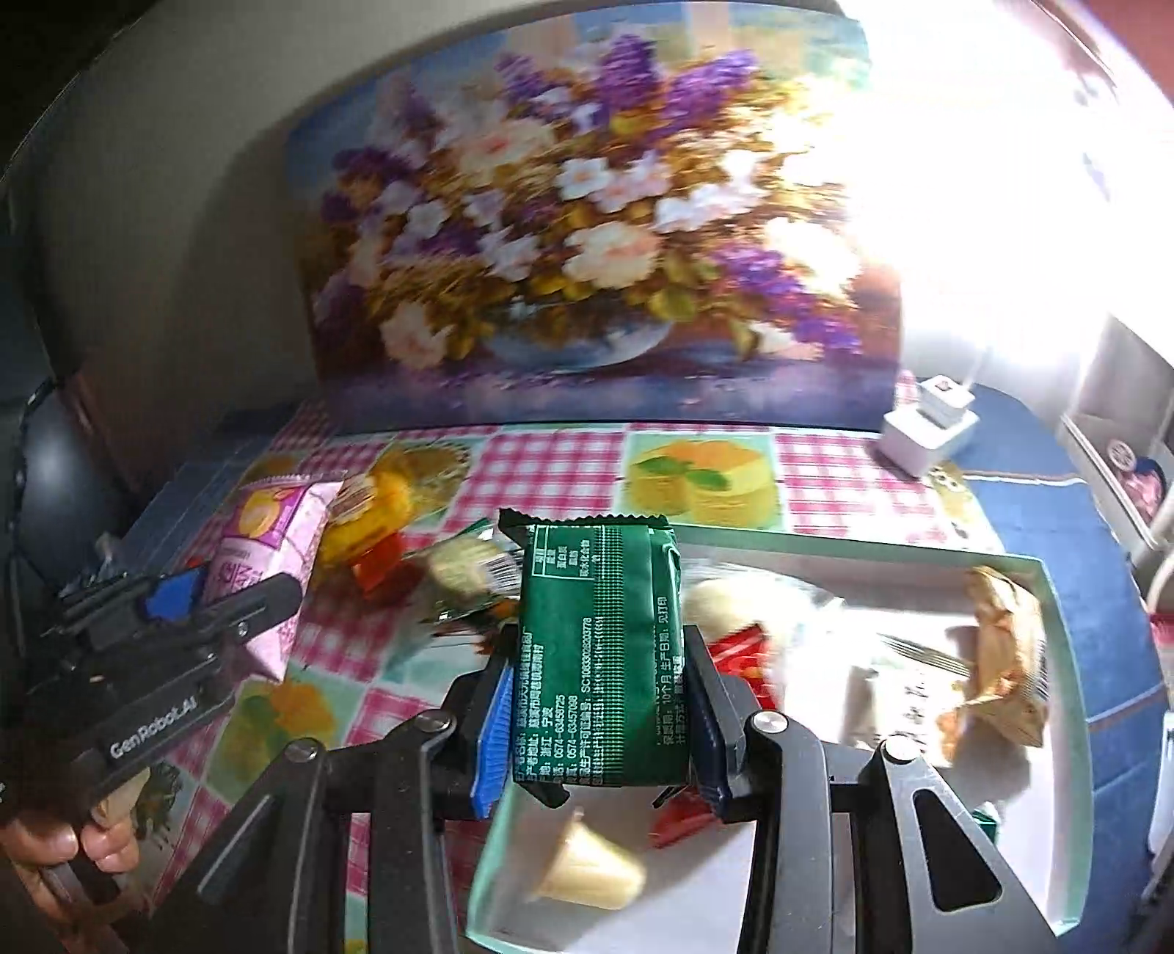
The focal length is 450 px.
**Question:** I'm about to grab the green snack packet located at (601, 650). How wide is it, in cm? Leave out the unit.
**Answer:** 4.0

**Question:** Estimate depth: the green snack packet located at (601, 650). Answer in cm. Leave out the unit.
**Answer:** 10.5

